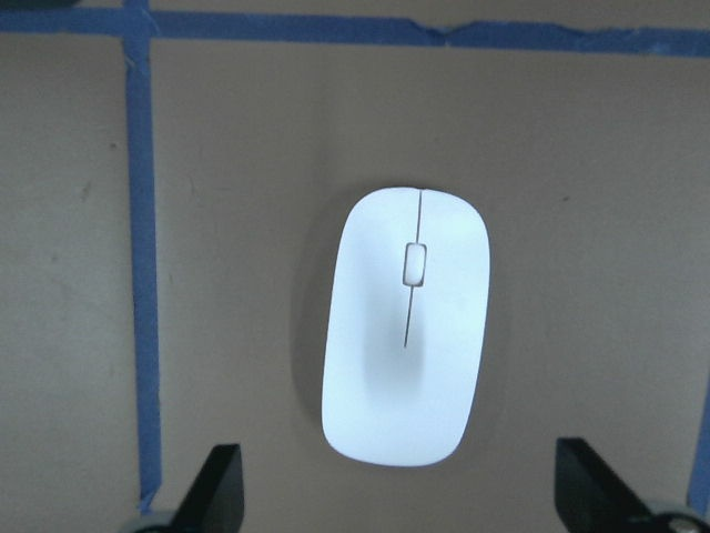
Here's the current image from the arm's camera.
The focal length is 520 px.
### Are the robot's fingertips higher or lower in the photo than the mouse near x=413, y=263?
lower

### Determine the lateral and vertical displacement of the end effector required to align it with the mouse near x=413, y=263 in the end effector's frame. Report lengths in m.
right by 0.009 metres, then up by 0.055 metres

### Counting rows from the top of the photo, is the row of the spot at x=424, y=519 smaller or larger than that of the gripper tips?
larger

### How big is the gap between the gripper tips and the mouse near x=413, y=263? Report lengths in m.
0.066 metres

